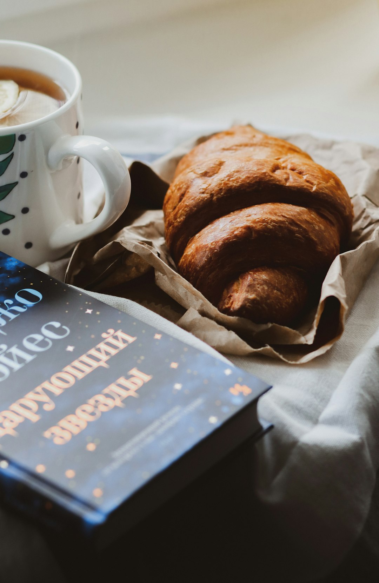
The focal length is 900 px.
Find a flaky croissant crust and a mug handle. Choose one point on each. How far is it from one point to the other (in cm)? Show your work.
Flaky croissant crust: pixel (254, 222), depth ≈ 51.4 cm
Mug handle: pixel (108, 177), depth ≈ 50.7 cm
Gap across the image ≈ 8.6 cm
Depth gap = 51.4 − 50.7 = 0.7 cm
Total distance = √(gap across the image² + depth gap²) = √(8.6² + 0.7²) = 8.6 cm
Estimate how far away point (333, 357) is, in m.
0.499
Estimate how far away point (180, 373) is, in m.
0.442
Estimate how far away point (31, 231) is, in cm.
53.7
